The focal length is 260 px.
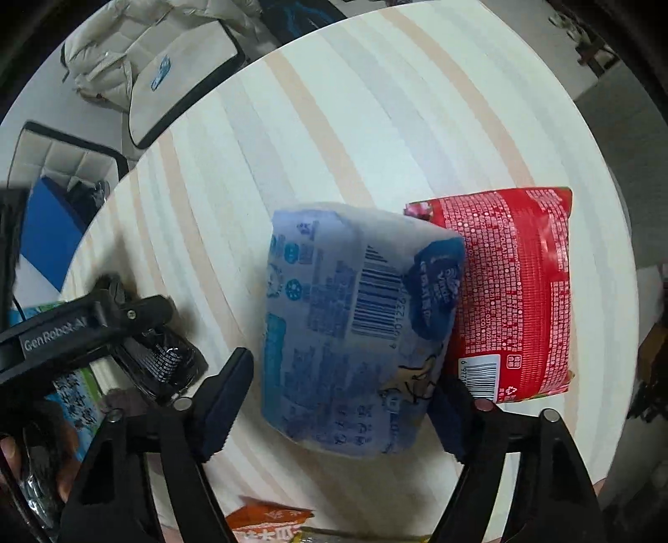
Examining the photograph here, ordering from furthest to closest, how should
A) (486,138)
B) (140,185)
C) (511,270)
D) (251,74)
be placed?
(140,185), (251,74), (486,138), (511,270)

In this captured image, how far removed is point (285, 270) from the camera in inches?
3.30

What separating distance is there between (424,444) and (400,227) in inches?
4.94

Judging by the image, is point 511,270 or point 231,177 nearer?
point 511,270

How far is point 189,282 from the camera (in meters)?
0.14

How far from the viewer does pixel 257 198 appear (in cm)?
12.6

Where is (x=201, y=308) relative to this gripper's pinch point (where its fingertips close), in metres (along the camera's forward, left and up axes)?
(0.013, 0.080, 0.021)

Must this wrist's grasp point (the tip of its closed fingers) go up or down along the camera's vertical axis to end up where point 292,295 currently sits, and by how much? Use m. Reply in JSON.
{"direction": "up", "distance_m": 0.033}

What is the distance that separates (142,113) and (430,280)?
3.019 ft

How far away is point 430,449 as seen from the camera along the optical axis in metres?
0.12

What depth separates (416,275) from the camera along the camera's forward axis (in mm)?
73

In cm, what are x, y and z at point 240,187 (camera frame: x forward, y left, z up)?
(12.7, 5.0, 5.2)

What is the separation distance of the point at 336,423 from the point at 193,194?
5.73 inches

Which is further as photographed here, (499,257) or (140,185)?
(140,185)

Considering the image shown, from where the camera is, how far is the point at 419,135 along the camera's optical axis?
4.08 inches

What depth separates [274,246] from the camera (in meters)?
0.09

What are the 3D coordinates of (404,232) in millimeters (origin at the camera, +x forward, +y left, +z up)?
(74, -22, 15)

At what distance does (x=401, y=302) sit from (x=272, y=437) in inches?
5.25

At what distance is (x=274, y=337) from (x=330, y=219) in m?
0.05

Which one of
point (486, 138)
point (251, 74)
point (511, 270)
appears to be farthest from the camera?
point (251, 74)

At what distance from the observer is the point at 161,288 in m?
0.15

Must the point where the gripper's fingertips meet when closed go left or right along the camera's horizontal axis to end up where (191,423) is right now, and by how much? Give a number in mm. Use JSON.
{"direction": "left", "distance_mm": 45}

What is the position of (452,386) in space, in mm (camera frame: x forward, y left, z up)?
(82, -45, -38)

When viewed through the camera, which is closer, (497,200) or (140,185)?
(497,200)

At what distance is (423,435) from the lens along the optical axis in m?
0.12

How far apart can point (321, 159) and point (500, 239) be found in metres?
0.09

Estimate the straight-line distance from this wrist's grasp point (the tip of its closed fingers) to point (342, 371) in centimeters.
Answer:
5.1
